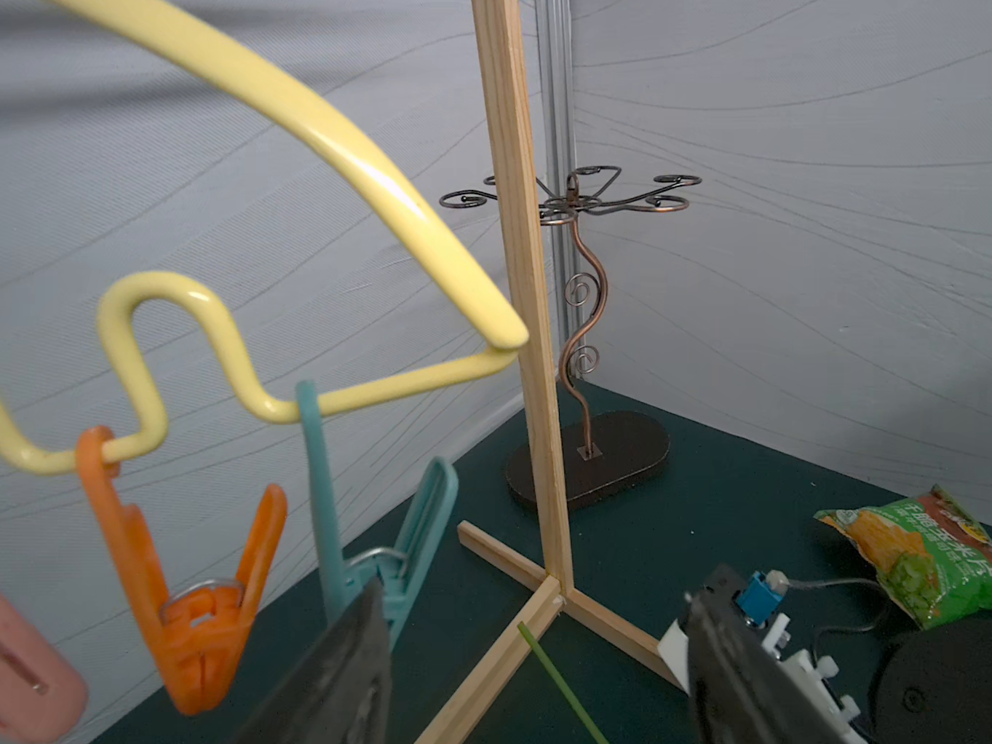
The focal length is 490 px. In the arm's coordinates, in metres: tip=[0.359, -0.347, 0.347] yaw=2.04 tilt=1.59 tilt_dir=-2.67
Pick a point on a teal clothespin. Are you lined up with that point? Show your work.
Teal clothespin: pixel (399, 564)
Spot straight below the gripper: below the image
Offset right in the image ≈ -0.042 m
Offset up in the image ≈ 0.034 m
Image right, in the arm's axes = (cos(yaw), sin(yaw)) = (cos(2.04), sin(2.04)) = (-0.452, 0.892)
Image up, in the arm's axes = (-sin(yaw), cos(yaw)) = (-0.892, -0.452)
Move = offset right × image right + offset up × image up = -0.042 × (-0.452, 0.892) + 0.034 × (-0.892, -0.452) = (-0.011, -0.053) m
Target = tip + move = (0.359, -0.347) + (-0.011, -0.053) = (0.348, -0.400) m
Distance to move = √((-0.011)² + (-0.053)²) = 0.054 m
Lined up (within 0.02 m)? 0.054 ≥ 0.02, so no
